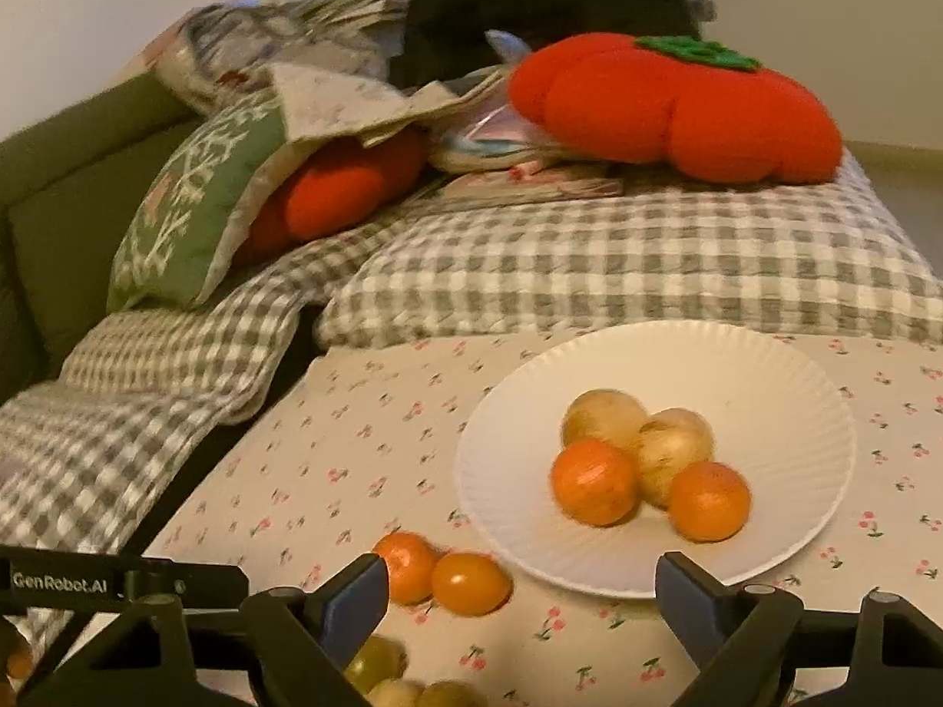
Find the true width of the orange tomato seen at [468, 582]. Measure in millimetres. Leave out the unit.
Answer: 38
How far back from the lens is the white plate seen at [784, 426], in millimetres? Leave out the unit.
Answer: 286
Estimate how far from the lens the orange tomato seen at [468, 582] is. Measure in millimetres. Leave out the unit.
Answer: 263
